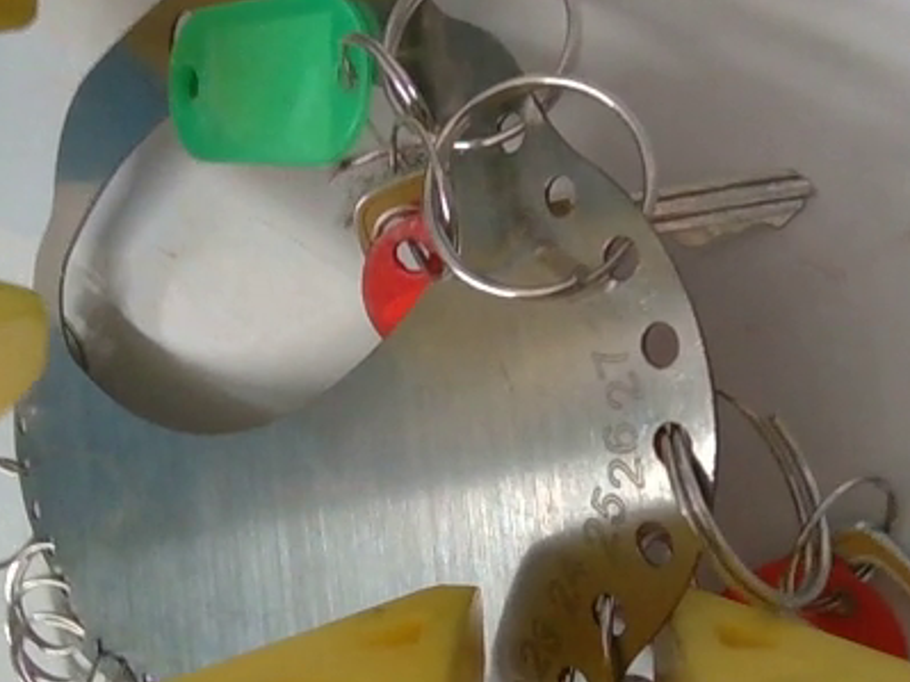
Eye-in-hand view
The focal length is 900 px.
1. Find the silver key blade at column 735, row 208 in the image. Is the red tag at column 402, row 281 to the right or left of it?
left
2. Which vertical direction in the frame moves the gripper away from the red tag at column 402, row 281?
down
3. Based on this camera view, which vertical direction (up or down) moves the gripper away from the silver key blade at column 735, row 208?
down
